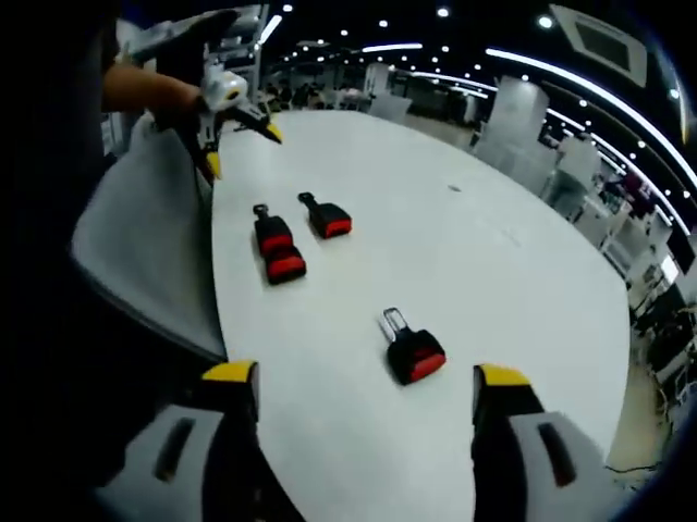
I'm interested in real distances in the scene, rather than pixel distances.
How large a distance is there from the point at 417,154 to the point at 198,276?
0.838 meters

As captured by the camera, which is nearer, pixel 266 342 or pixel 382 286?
pixel 266 342

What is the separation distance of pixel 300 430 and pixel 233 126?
1453 mm

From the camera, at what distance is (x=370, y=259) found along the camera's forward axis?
0.335 metres

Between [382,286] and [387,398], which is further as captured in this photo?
[382,286]

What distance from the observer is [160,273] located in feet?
0.572

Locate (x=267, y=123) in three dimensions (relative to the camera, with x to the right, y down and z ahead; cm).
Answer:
(-16.9, -27.6, 35.7)

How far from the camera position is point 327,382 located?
0.667ft

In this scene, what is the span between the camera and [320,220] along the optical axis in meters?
0.348

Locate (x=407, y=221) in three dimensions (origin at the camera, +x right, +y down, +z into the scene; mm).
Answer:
(99, -87, 426)

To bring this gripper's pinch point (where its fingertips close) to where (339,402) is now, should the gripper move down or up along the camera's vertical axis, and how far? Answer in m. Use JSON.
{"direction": "down", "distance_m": 0.066}

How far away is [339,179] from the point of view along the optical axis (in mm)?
523

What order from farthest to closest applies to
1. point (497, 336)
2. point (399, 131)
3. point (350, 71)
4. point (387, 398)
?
point (350, 71), point (399, 131), point (497, 336), point (387, 398)

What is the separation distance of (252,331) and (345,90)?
5380mm

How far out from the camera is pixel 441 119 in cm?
415.3

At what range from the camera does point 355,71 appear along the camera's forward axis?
12.316 feet

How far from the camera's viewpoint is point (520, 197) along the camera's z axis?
700 millimetres

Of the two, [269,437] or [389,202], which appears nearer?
[269,437]

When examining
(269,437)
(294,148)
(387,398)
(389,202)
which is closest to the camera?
(269,437)

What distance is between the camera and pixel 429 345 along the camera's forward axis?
0.212m

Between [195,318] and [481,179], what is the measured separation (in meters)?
0.921

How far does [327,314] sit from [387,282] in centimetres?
9.5

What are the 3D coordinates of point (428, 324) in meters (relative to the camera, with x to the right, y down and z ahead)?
(0.089, 0.070, 0.265)

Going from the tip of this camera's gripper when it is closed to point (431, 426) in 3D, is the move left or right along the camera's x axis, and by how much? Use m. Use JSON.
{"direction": "right", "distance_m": 0.070}

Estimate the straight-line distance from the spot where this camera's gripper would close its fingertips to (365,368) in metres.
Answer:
0.102

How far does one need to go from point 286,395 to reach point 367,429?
82 mm

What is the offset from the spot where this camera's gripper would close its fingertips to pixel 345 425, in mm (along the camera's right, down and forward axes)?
(-13, 83, 48)
